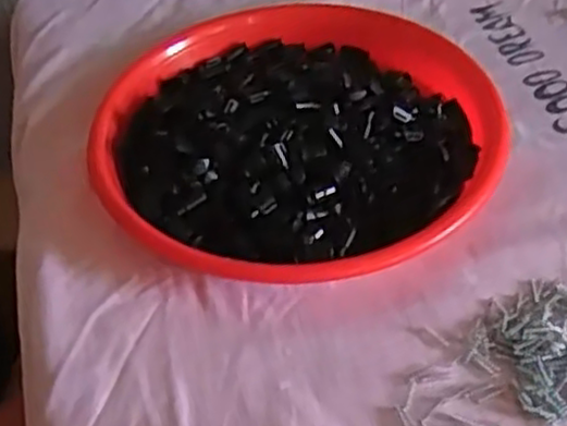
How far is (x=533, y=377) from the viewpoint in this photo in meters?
0.376

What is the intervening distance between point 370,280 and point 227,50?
0.225m

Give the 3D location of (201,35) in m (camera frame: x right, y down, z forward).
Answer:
(-0.059, -0.128, 0.557)

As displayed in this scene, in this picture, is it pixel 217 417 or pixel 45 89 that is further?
pixel 45 89

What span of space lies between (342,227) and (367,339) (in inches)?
2.55

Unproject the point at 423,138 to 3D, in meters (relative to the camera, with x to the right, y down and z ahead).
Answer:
(0.085, -0.045, 0.466)

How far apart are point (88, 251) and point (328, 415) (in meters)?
0.176

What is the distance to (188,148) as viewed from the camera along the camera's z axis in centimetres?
45.3

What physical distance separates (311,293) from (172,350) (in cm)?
8.2

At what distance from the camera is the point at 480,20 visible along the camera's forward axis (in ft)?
1.934

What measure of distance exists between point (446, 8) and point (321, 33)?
10.9 cm

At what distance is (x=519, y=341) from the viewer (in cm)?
38.9

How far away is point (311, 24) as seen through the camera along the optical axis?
56.6cm

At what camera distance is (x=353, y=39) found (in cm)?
56.3

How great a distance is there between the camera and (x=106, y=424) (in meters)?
0.374

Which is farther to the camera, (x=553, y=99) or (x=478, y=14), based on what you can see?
(x=478, y=14)

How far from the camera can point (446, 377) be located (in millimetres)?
381

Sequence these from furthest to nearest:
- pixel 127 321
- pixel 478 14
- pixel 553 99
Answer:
pixel 478 14 → pixel 553 99 → pixel 127 321

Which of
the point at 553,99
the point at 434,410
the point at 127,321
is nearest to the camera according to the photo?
the point at 434,410

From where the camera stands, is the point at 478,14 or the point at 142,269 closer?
the point at 142,269

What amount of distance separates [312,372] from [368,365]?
0.029 metres

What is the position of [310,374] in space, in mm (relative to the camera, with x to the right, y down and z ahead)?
(14, 82, 388)

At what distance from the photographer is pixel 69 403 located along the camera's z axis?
1.263ft
